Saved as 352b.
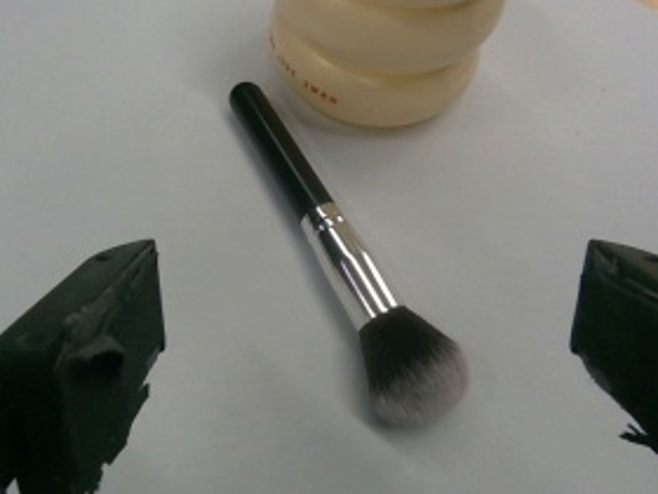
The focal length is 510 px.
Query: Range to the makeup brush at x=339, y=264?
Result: 7.5 inches
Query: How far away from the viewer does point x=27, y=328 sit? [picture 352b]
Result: 2.6 inches
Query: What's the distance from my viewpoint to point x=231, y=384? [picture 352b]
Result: 7.1 inches
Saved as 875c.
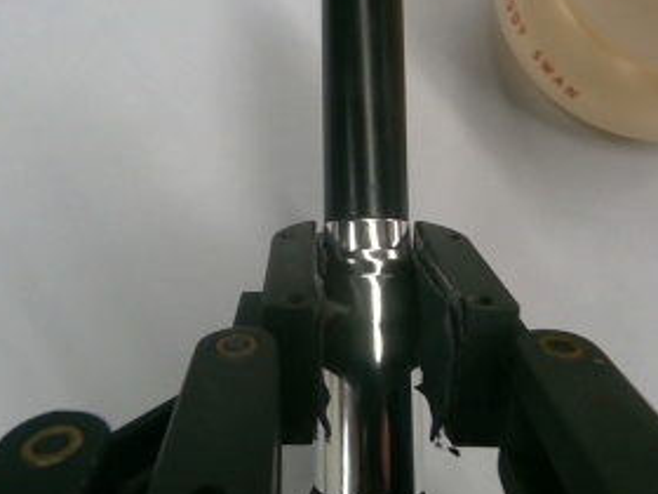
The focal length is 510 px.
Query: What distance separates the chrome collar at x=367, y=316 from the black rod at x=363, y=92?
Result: 1.6 inches
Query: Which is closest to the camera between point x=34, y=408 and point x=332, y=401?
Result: point x=332, y=401
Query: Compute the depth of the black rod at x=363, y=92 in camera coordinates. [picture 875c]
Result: 3.7 inches
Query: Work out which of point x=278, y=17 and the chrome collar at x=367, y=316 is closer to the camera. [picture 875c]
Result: the chrome collar at x=367, y=316
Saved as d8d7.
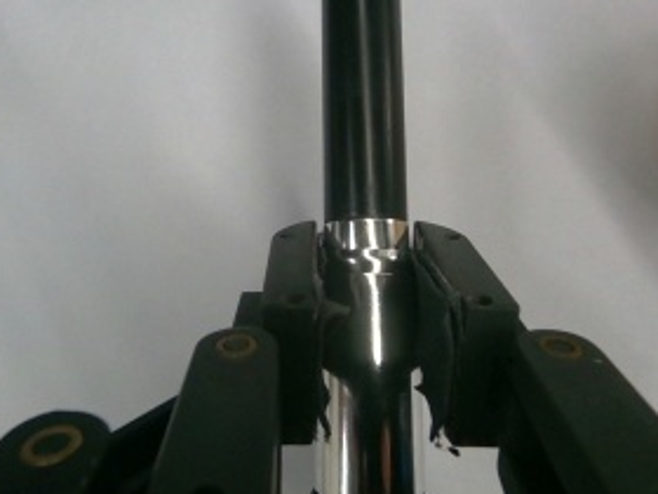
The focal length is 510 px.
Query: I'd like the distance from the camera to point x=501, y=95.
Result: 6.7 inches
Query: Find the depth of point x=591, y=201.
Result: 6.5 inches
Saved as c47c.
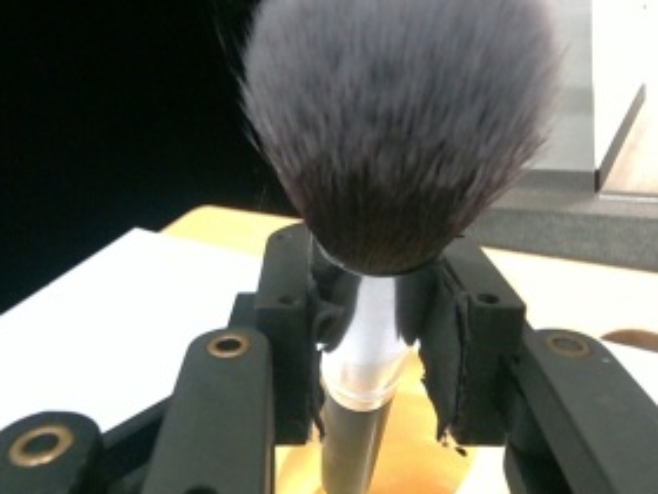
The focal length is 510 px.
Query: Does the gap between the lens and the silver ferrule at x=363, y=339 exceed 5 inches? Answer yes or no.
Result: no
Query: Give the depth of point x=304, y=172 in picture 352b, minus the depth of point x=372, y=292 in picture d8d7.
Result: 4.7 inches
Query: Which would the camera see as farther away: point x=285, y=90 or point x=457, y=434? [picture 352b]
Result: point x=285, y=90
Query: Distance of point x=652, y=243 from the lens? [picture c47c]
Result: 51.4 inches
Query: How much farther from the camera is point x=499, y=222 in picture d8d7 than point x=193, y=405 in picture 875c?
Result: 4.1 inches
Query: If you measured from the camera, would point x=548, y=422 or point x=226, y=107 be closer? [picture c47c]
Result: point x=548, y=422
